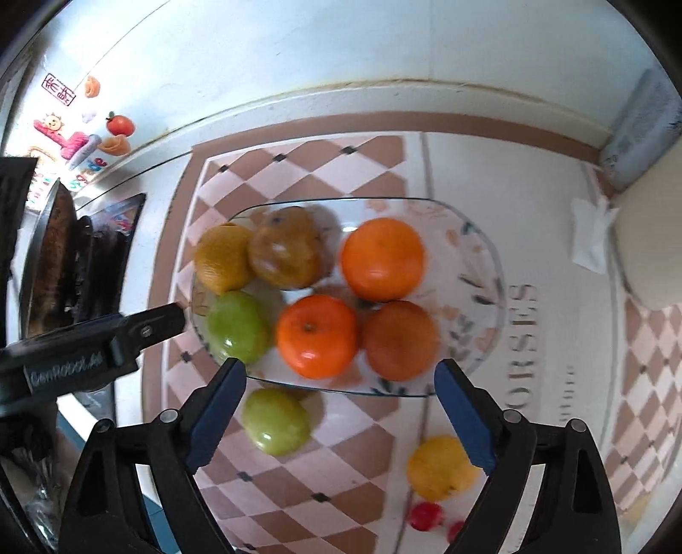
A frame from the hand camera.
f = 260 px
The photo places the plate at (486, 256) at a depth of 184 millimetres.
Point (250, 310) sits 189 millimetres from the camera.
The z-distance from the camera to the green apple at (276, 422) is 172 millimetres.
